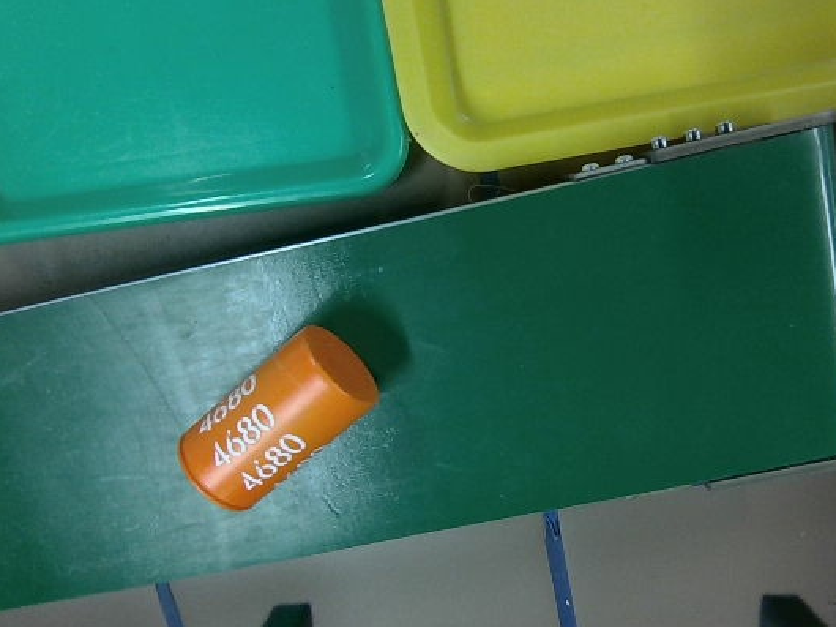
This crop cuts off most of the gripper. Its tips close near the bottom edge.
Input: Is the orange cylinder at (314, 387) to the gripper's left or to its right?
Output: Left, I think.
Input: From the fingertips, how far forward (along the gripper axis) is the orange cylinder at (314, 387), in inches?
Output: The orange cylinder at (314, 387) is 5.9 in ahead.
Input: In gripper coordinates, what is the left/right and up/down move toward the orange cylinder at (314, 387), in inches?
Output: Move the gripper 3.2 in left and 1.0 in up.
